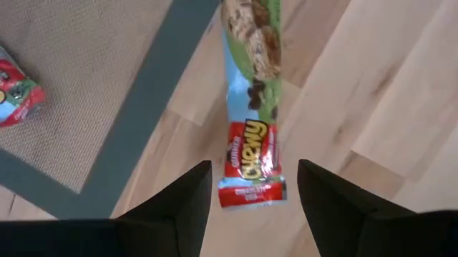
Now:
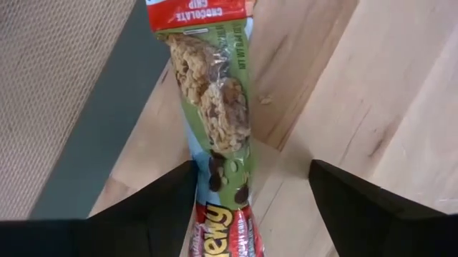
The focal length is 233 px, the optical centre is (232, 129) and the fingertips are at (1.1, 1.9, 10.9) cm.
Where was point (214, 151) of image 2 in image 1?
[257, 79]
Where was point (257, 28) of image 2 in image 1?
out of view
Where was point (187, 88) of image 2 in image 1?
[238, 31]
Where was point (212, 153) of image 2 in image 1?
[253, 81]
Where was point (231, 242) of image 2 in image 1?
[263, 149]
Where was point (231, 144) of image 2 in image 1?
[270, 74]
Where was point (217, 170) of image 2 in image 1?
[257, 94]
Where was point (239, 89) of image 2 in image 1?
[275, 35]
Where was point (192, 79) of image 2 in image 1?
[243, 24]
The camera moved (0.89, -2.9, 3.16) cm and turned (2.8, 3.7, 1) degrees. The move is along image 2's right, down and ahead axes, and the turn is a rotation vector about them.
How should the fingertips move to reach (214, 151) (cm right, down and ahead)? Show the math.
Same point in image 1: (257, 79)
Lens distortion: small
Without the rotation = (257, 79) rotated by (-2.8, -3.7, -1) degrees = (241, 91)
Disparity in y = 91 - 151 = -60 px
Pixels from centre = 91 - 129 = -38 px
Depth = (focal length * move down - pixels from centre * move ahead) / disparity = (233 * (-2.9) - (-38) * 3.16) / (-60) = (-675.7 - (-120.08)) / (-60) = -555.62 / (-60) = 9.3 cm
Right of the camera = (x - centre x) * depth / focal length = (214 - 232) * 9.3 / 233 = -0.7 cm
Down from the camera = (y - centre y) * depth / focal length = (151 - 129) * 9.3 / 233 = 0.9 cm
Offset = (right, down, depth) - fingertips = (-0.7, 0.9, 9.3) - (1.1, 1.9, 10.9) = (-1.8, -1.0, -1.6) cm
Would closing now pinch that exact spot? maybe
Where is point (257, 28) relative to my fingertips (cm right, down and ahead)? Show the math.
Same point in image 1: out of view, so can't triangulate
Depth by eye: about 11.0 cm
Right of the camera = (x - centre x) * depth / focal length = (257 - 232) * 11.0 / 233 = 1.2 cm
Down from the camera = (y - centre y) * depth / focal length = (28 - 129) * 11.0 / 233 = -4.8 cm
Offset = (right, down, depth) - fingertips = (1.2, -4.8, 11.0) - (1.1, 1.9, 10.9) = (0.1, -6.7, 0.1) cm
Would closing now pinch that exact spot? no
